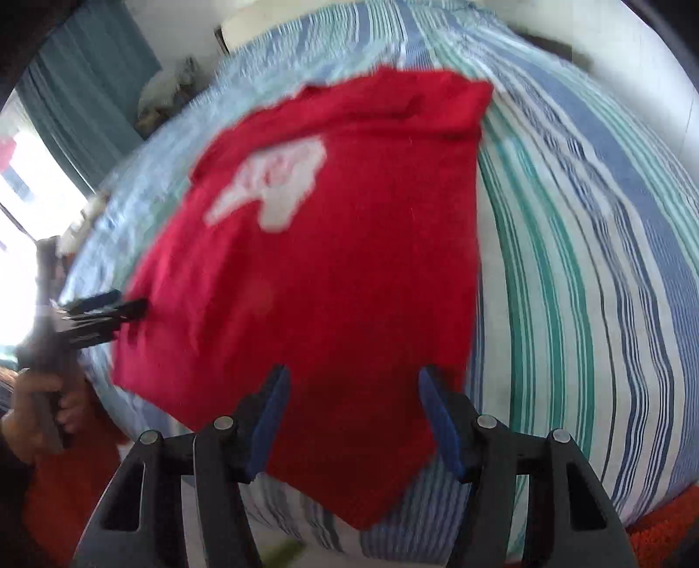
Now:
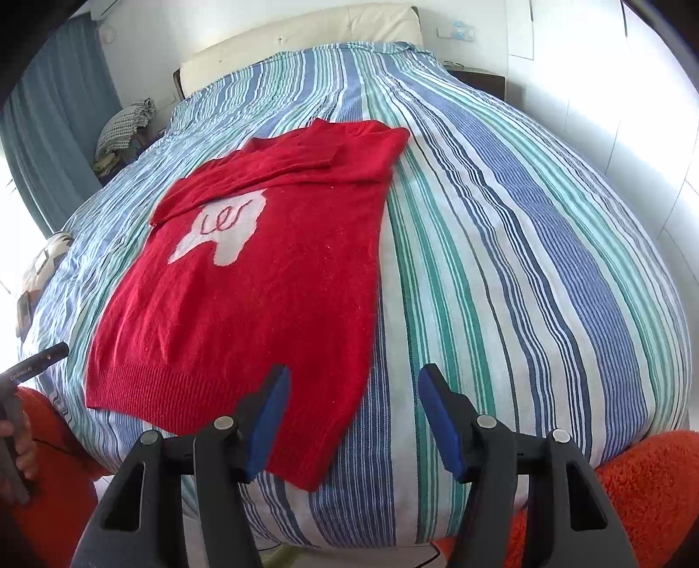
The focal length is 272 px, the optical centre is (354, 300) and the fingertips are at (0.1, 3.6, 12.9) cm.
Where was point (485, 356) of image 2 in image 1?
[593, 388]
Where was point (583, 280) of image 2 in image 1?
[685, 304]
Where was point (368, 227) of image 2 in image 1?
[460, 194]
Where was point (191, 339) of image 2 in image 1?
[230, 320]
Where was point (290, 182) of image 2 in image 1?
[356, 131]
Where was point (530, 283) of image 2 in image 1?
[640, 298]
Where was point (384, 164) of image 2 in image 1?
[471, 116]
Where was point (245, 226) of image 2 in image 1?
[300, 183]
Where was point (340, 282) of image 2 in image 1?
[427, 261]
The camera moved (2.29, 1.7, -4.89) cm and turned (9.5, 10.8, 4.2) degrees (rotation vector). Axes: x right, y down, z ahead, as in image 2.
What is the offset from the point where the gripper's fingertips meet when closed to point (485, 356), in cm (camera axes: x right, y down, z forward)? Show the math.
In image 1: (593, 388)
Lens distortion: too large to triangulate
Depth ≈ 15.3 cm
Right of the camera ≈ 8.2 cm
Down from the camera ≈ 3.5 cm
Offset = (right, down, depth) − fingertips = (8.2, 3.5, 15.3) − (0.1, 3.6, 12.9) = (8.1, -0.1, 2.4) cm
Between the fingers? no
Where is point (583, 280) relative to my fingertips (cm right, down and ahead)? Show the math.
In image 1: (685, 304)
Lens distortion: too large to triangulate
Depth ≈ 16.1 cm
Right of the camera ≈ 18.6 cm
Down from the camera ≈ -1.6 cm
Offset = (right, down, depth) − fingertips = (18.6, -1.6, 16.1) − (0.1, 3.6, 12.9) = (18.5, -5.2, 3.2) cm
Between the fingers? no
